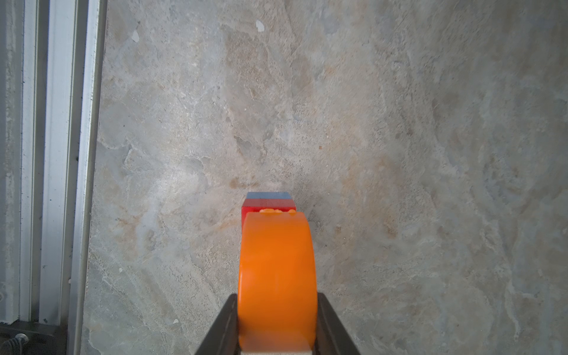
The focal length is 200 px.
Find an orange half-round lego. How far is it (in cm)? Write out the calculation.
Position in the image: (277, 303)
Edges: (238, 280), (316, 280)
Size in pixels = 316 - 238 = 78 px
Actual size ≈ 3.1 cm
Distance from the camera = focal length * actual size / size in pixels = 200 * 3.1 / 78 = 7.9 cm
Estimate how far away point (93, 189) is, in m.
0.20
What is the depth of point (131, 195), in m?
0.21
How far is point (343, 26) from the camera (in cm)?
19.4
